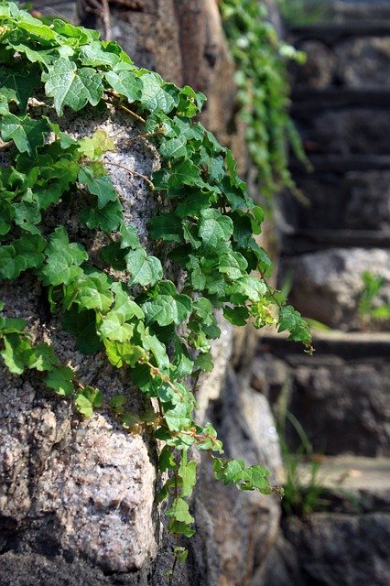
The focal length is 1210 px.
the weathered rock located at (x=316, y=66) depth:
3.86m
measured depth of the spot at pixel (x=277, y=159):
3.32m
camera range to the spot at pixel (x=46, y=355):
1.86m
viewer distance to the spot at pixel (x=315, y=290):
3.29m
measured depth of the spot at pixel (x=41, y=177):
1.87m
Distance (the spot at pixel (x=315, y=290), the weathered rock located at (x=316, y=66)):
0.92m
